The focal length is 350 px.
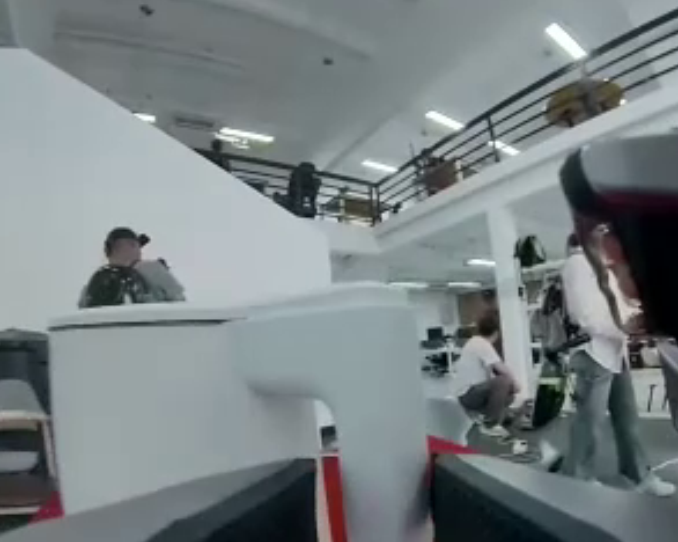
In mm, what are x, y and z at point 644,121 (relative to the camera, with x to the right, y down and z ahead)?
(2464, -1303, 2159)

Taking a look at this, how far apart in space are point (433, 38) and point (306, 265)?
3.612m

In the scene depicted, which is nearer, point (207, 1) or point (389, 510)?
point (389, 510)

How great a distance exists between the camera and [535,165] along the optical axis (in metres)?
3.135

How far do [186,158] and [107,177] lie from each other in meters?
0.681

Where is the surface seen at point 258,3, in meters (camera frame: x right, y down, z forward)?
(-1.097, -3.439, 3.939)

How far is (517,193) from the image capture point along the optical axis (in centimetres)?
337.4

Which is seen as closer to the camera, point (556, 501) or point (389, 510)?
point (556, 501)

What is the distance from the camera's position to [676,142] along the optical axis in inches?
3.99

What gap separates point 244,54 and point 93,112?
283.3 cm

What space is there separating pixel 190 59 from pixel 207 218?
3.408 metres

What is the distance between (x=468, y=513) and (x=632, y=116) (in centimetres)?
348.4

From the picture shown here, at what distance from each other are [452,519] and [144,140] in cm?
344.4

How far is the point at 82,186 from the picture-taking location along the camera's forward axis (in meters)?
2.460

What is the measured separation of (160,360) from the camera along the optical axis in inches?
4.87

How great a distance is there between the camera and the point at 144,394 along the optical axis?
0.405 ft

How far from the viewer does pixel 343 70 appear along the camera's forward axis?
5.012 m

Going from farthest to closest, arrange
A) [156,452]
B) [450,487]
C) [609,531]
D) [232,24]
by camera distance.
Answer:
[232,24] → [156,452] → [450,487] → [609,531]

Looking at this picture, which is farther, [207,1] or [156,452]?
[207,1]

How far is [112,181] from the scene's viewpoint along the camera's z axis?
2590mm

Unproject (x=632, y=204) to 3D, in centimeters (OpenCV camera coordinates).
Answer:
(11.5, -2.9, 11.0)

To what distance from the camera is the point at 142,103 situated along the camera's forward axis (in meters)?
5.345

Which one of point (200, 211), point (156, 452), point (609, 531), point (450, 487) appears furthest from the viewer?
point (200, 211)
